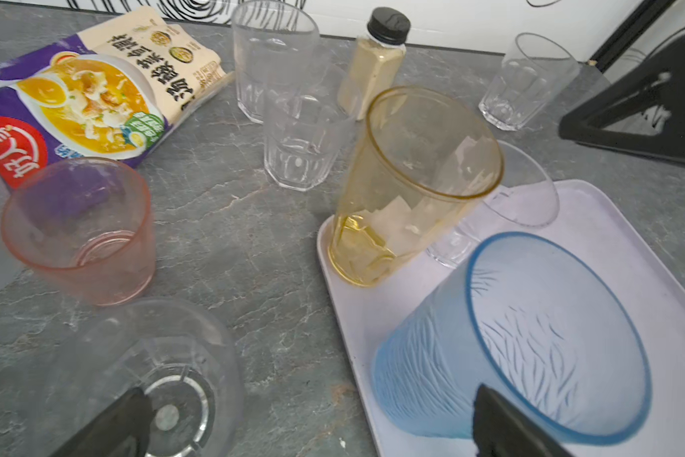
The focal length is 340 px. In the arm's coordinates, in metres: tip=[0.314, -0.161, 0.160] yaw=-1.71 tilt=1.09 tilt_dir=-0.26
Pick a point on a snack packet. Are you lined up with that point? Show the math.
Snack packet: pixel (85, 88)
Where the gripper would land, going straight down: (257, 440)
Offset right in the image ≈ -0.184 m
Offset up in the image ≈ 0.259 m
Image right, in the arm's axes = (cos(yaw), sin(yaw)) = (cos(-1.71), sin(-1.71)) = (-0.139, -0.990)
Image up, in the arm's axes = (-sin(yaw), cos(yaw)) = (0.990, -0.139)
Move = offset right * image right + offset up * image up = -0.184 * (-0.139, -0.990) + 0.259 * (0.990, -0.139) = (0.282, 0.146) m
Target = tip + move = (0.314, -0.161) + (0.282, 0.146) = (0.596, -0.015) m
Distance to move = sqrt(0.282^2 + 0.146^2) = 0.318 m
Lined up (within 0.02 m)? 0.318 >= 0.02, so no
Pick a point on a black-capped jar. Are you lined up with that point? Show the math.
Black-capped jar: pixel (375, 62)
Where the gripper would land, going straight down: (257, 440)
Offset right in the image ≈ 0.089 m
Offset up in the image ≈ 0.305 m
Image right, in the arm's axes = (cos(yaw), sin(yaw)) = (cos(-1.71), sin(-1.71)) = (-0.139, -0.990)
Image up, in the arm's axes = (-sin(yaw), cos(yaw)) = (0.990, -0.139)
Move = offset right * image right + offset up * image up = 0.089 * (-0.139, -0.990) + 0.305 * (0.990, -0.139) = (0.290, -0.131) m
Target = tip + move = (0.314, -0.161) + (0.290, -0.131) = (0.604, -0.292) m
Distance to move = sqrt(0.290^2 + (-0.131)^2) = 0.318 m
Lined up (within 0.02 m)? 0.318 >= 0.02, so no
